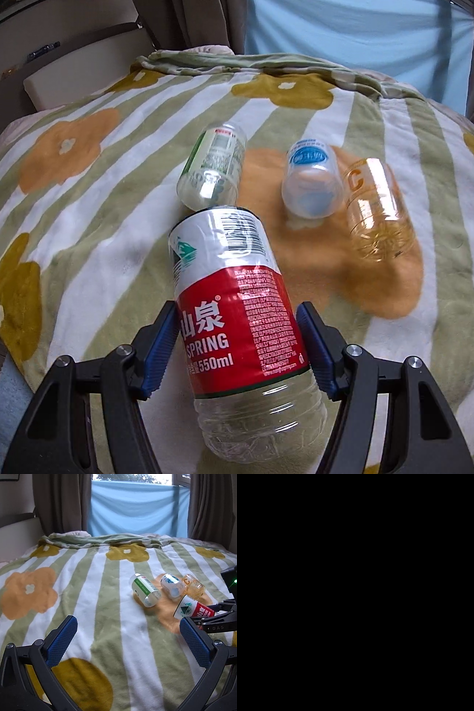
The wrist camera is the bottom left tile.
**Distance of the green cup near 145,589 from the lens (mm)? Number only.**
343

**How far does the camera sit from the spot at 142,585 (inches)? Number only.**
14.0

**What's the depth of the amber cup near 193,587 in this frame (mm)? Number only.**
346

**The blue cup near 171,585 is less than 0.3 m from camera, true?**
Nope

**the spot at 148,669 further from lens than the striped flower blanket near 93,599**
Nope

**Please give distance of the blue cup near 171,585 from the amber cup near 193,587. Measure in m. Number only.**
0.077

